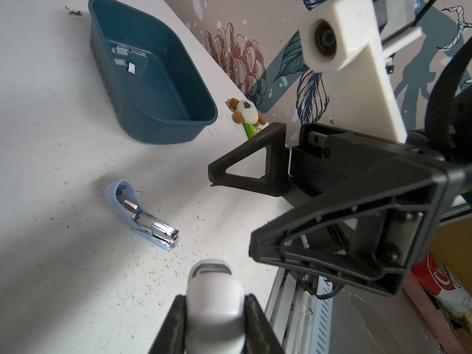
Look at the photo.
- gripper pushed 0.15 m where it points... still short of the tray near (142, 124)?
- yes
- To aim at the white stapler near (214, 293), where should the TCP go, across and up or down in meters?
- right 0.001 m; up 0.016 m
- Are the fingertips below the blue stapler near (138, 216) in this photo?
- yes
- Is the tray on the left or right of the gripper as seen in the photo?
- left
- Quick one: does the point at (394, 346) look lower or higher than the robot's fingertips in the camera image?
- lower
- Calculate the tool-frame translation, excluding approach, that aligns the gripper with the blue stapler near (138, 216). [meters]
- left 0.086 m; down 0.058 m
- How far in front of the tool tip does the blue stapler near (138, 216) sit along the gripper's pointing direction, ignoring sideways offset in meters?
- approximately 0.148 m
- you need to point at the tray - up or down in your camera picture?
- up
